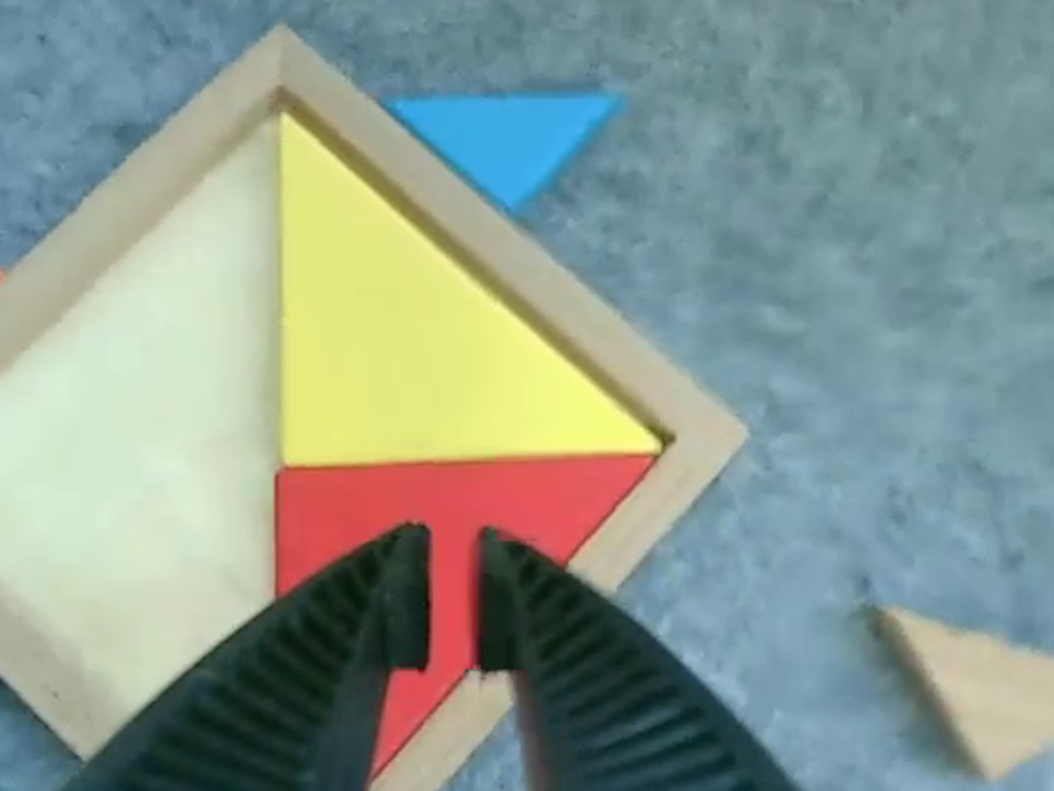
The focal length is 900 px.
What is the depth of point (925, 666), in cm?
15.6
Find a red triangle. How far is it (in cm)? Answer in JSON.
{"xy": [324, 512], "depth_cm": 15.8}
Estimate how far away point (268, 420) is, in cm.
16.6
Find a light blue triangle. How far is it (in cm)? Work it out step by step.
Pixel: (506, 132)
Endpoints: (502, 95), (506, 207)
Size in the image = sqrt((506 - 502)^2 + (207 - 95)^2) = 112 px
Physical size ≈ 2.3 cm
Depth = focal length * physical size / size in the image = 900 * 2.3 / 112 = 18.5 cm
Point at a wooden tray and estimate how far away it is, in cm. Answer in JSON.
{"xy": [66, 262], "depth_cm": 16.8}
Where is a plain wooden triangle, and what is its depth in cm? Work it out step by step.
Pixel: (995, 692)
Endpoints: (960, 753), (996, 637)
Size in the image = sqrt((996 - 960)^2 + (753 - 637)^2) = 121 px
Physical size ≈ 2.1 cm
Depth = focal length * physical size / size in the image = 900 * 2.1 / 121 = 15.6 cm
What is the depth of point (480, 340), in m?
0.164
